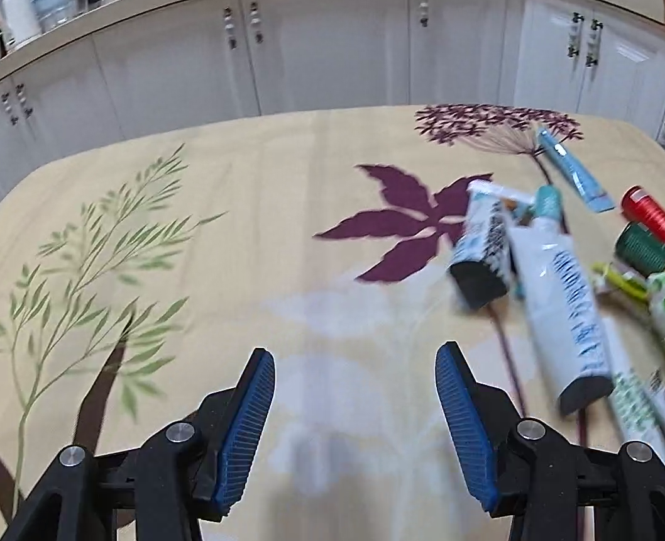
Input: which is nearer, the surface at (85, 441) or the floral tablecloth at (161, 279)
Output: That would be the surface at (85, 441).
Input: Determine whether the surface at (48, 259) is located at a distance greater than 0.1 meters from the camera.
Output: yes
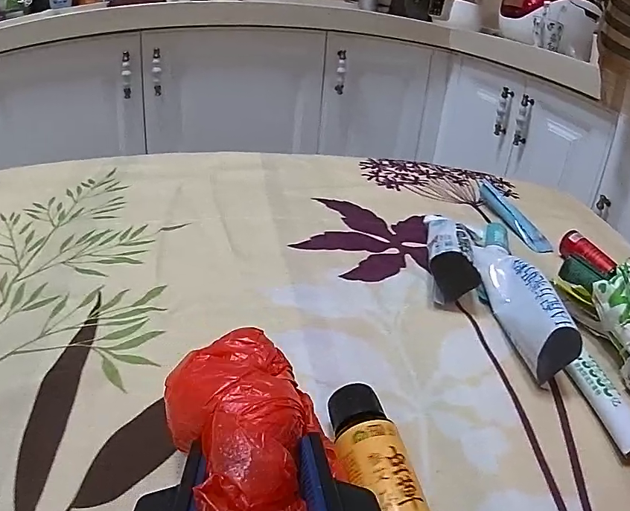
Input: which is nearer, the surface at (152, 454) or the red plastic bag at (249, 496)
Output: That would be the red plastic bag at (249, 496).
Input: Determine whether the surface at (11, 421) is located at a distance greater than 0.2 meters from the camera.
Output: no
